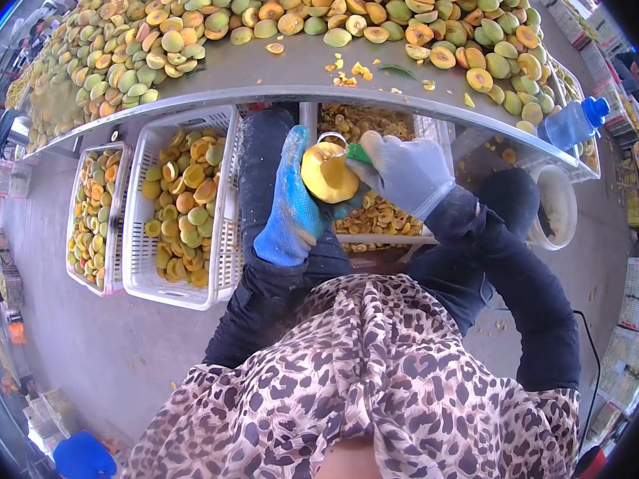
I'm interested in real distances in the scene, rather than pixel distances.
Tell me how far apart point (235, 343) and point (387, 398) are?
0.655 ft

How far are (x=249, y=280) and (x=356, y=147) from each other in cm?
19.4

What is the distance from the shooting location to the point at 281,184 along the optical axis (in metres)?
0.251

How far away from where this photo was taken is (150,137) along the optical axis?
0.583m

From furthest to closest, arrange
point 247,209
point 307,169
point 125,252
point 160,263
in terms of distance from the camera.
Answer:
point 160,263 → point 125,252 → point 247,209 → point 307,169

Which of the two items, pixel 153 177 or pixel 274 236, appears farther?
pixel 153 177

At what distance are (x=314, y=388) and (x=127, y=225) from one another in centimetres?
69.3

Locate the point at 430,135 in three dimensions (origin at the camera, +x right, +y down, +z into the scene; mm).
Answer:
(283, -260, 532)

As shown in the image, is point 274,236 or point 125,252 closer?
point 274,236

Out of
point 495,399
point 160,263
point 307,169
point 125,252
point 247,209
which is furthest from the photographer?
point 160,263

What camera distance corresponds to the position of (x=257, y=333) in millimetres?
282

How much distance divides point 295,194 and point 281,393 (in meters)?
0.191

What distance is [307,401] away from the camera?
0.152 metres

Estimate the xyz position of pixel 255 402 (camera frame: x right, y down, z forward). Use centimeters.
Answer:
(-4.8, 12.6, 15.4)

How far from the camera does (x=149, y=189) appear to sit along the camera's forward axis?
604mm

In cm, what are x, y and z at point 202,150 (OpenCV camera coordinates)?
(-32.5, -24.9, 59.9)

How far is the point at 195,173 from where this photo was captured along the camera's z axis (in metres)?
0.568

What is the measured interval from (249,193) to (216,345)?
24.1 cm

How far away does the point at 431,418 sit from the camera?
0.414ft

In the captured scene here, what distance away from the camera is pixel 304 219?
0.268m

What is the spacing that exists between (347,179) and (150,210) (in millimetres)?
653

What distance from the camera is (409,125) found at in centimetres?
69.3

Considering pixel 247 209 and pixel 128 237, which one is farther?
pixel 128 237
